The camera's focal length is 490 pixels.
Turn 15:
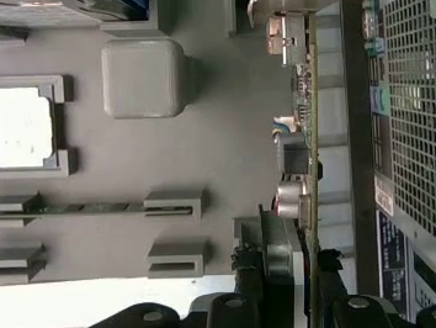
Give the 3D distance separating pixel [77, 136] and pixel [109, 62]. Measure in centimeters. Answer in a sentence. distance from pixel [77, 136] to pixel [109, 62] is roughly 16 centimeters
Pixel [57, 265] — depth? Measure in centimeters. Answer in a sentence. From the lens, pixel [57, 265] is about 35 centimeters away.
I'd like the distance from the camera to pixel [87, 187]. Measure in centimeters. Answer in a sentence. Looking through the camera, pixel [87, 187] is about 33 centimeters away.
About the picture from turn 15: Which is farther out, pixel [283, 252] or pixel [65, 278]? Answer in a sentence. Between pixel [283, 252] and pixel [65, 278], the object deeper in the scene is pixel [65, 278].
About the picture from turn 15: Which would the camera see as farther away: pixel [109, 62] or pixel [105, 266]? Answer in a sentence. Between pixel [109, 62] and pixel [105, 266], the object deeper in the scene is pixel [105, 266].
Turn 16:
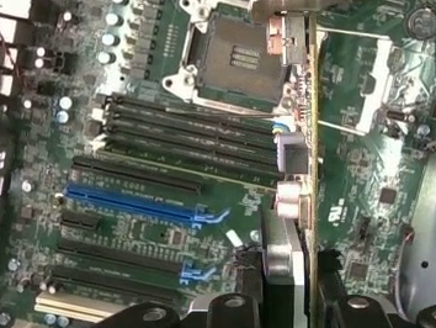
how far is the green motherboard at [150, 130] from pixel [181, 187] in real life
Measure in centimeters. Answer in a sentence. A string stretched from pixel [181, 187] to the green motherboard at [150, 130] would measure 5 centimeters.
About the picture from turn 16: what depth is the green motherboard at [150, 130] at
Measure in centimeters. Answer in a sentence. By my estimate, the green motherboard at [150, 130] is 34 centimeters from the camera.
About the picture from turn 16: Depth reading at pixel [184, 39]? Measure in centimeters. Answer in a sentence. Along the camera's viewing axis, pixel [184, 39] is 33 centimeters out.
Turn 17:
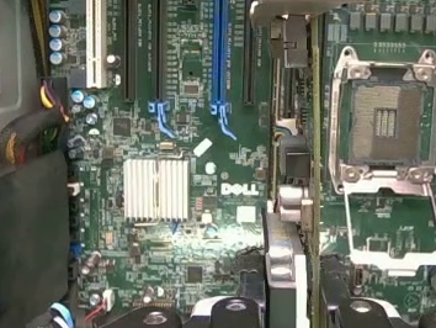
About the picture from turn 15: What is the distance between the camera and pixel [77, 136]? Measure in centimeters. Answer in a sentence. Seen from the camera, pixel [77, 136] lies at a depth of 33 centimeters.
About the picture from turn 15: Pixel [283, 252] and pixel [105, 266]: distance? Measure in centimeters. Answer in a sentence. The estimated distance from pixel [105, 266] to pixel [283, 252] is 23 centimeters.
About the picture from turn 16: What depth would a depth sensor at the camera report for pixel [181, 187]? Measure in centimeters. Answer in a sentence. Along the camera's viewing axis, pixel [181, 187] is 35 centimeters out.
